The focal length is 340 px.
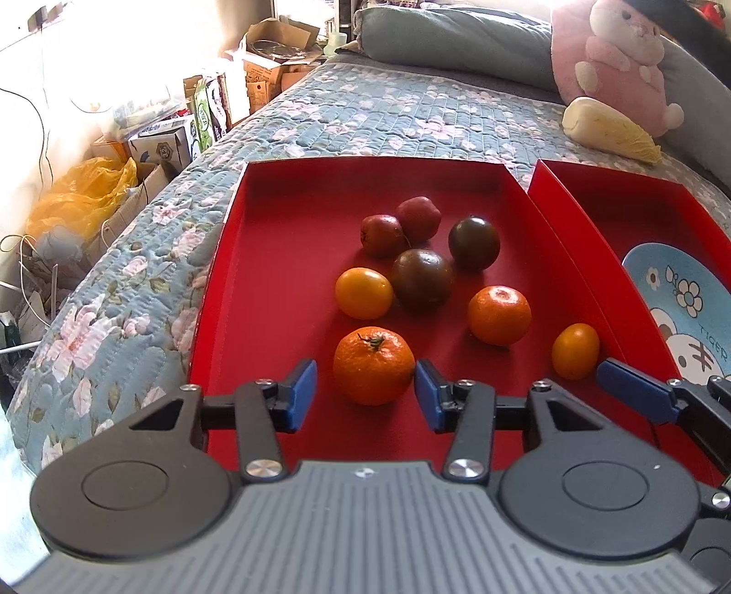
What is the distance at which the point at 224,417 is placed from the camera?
0.091m

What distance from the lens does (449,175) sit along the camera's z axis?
301 millimetres

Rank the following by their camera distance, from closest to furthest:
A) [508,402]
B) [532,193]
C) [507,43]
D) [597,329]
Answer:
[508,402]
[597,329]
[532,193]
[507,43]

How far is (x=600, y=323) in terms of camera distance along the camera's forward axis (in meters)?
0.184

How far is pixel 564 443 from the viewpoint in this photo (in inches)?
2.38

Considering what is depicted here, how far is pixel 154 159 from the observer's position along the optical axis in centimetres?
85.9

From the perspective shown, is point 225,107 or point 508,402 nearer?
point 508,402

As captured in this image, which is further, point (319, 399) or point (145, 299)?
point (145, 299)

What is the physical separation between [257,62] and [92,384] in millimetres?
1810

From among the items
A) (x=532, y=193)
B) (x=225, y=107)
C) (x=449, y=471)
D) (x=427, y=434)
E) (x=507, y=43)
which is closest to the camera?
(x=449, y=471)

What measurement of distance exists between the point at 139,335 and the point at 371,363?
0.155m

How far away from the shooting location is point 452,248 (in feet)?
0.774

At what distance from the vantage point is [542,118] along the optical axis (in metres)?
0.488

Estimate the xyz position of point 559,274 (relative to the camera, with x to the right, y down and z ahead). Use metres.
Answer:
(0.146, -0.010, 0.229)

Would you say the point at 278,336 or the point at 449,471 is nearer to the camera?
the point at 449,471

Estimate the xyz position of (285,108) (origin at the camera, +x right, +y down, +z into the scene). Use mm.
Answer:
(-117, -259, 437)

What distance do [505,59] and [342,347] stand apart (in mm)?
748

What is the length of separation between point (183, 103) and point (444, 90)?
37.88 inches

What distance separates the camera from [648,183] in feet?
0.847

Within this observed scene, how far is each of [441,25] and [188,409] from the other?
0.810 meters

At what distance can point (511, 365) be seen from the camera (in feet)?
0.622

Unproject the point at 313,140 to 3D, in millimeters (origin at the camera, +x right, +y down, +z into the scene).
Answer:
(-63, -173, 372)

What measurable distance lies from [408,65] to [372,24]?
13.4cm
